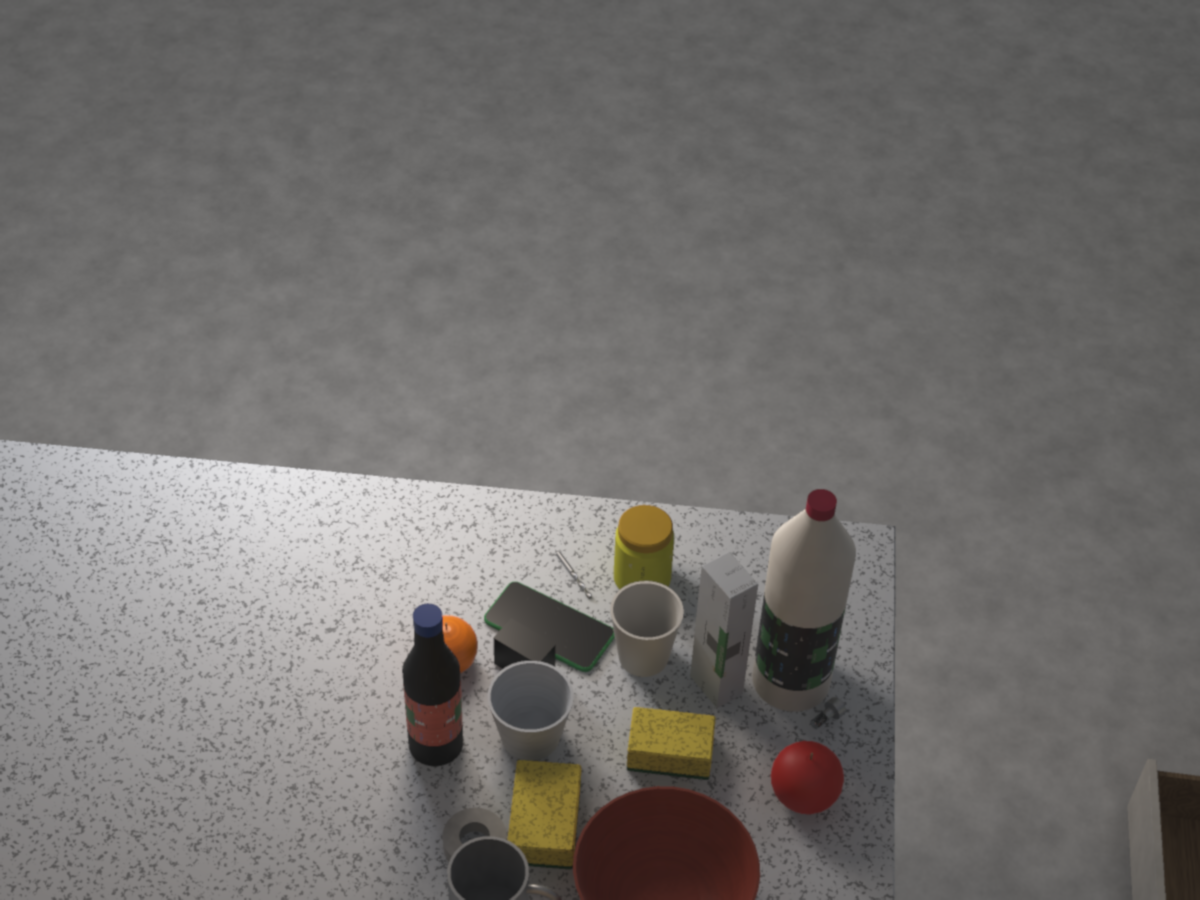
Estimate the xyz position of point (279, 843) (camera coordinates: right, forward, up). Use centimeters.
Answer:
(-33.4, 203.5, -41.1)

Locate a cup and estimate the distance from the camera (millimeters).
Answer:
[645, 626], 2210 millimeters

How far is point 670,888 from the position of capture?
79.05 inches

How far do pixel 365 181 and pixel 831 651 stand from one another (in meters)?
1.88

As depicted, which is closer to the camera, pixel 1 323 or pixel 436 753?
pixel 436 753

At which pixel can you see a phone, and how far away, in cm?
(553, 624), 222.3 cm

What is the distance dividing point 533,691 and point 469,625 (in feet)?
0.35

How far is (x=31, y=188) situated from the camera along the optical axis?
3653mm

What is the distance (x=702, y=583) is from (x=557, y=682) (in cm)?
19.5

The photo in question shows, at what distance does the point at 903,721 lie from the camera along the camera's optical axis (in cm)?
290.9

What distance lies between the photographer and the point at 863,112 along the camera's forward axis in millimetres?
3870

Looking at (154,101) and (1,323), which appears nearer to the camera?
(1,323)

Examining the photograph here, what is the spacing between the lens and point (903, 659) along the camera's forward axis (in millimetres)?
2984

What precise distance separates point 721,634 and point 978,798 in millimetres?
917

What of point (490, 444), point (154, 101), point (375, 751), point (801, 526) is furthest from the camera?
point (154, 101)

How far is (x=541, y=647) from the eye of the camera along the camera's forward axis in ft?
7.05

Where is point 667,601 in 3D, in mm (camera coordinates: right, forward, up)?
(75, 2172, -169)

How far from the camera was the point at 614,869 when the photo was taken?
2.01 metres

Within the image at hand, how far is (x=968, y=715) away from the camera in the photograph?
2919mm
